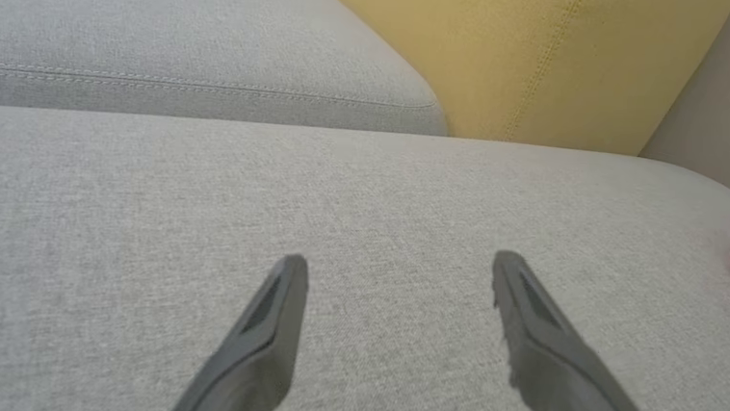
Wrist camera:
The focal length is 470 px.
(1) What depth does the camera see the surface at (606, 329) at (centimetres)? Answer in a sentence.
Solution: The camera sees the surface at (606, 329) at a depth of 20.9 cm.
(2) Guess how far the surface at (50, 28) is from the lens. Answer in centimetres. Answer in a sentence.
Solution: The picture puts the surface at (50, 28) at a depth of 40.9 cm.
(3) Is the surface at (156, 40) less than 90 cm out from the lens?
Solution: yes
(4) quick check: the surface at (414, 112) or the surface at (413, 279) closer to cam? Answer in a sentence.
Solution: Weighing the surface at (414, 112) against the surface at (413, 279) for camera distance, the nearer is the surface at (413, 279).
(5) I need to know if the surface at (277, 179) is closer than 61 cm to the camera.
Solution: yes
